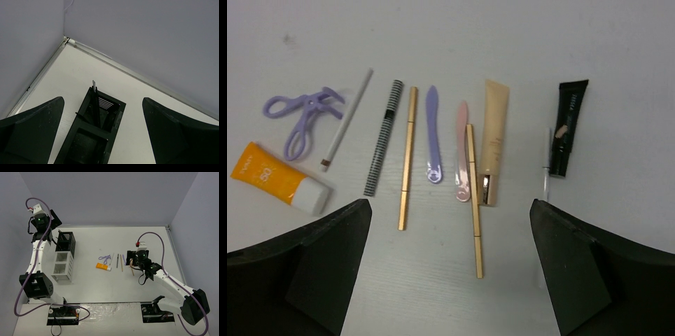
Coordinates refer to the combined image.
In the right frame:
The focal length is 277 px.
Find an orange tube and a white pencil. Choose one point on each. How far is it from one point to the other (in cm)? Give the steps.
Orange tube: at (276, 176), depth ≈ 28.9 cm
White pencil: at (347, 119), depth ≈ 30.3 cm
Offset in the image plane ≈ 9.5 cm
Depth offset = 30.3 - 28.9 = 1.4 cm
Straight-line distance = √(offset in the image plane² + depth offset²) = √(9.5² + 1.4²) = 9.6 cm
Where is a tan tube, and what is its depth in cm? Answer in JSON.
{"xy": [494, 140], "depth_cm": 26.6}
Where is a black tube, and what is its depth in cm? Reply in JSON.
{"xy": [568, 126], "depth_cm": 25.7}
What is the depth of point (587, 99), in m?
0.276
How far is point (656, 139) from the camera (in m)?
0.262
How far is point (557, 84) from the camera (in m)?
0.281
